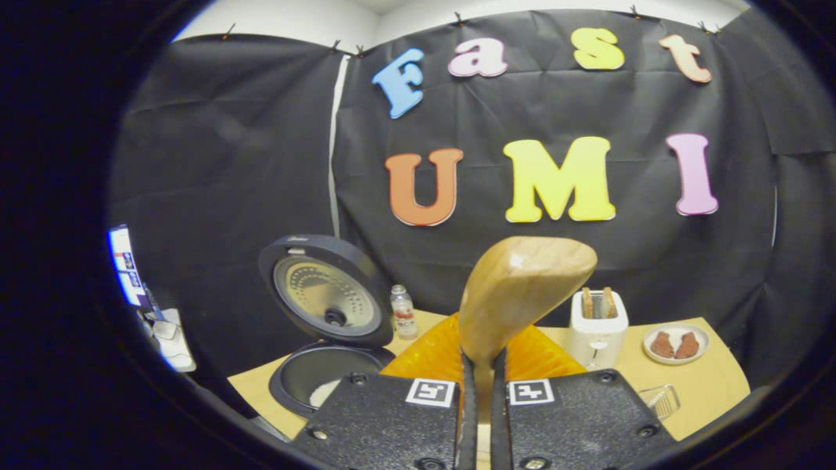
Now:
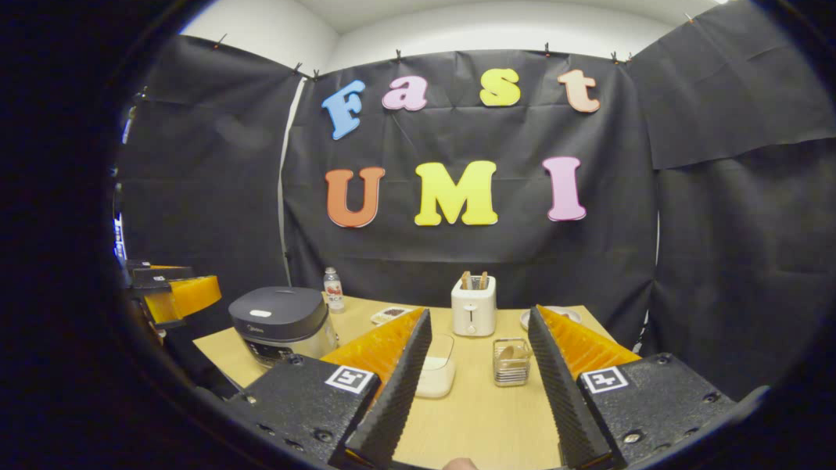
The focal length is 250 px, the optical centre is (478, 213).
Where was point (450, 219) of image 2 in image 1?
[554, 213]
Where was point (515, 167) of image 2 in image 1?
[632, 146]
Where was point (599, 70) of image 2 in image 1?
[697, 38]
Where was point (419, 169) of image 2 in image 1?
[508, 148]
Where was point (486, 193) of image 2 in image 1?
[599, 179]
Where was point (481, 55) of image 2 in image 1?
[562, 14]
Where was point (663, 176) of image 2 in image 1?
[780, 163]
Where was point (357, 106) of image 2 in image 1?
[416, 77]
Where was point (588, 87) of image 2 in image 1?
[694, 55]
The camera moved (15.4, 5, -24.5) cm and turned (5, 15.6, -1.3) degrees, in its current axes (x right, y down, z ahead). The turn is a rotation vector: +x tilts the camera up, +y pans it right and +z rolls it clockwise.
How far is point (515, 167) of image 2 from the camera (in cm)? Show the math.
In image 1: (632, 146)
Lens distortion: too large to triangulate
Depth ≈ 106.8 cm
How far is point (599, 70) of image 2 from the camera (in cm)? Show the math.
In image 1: (697, 38)
Lens distortion: too large to triangulate
Depth ≈ 107.9 cm
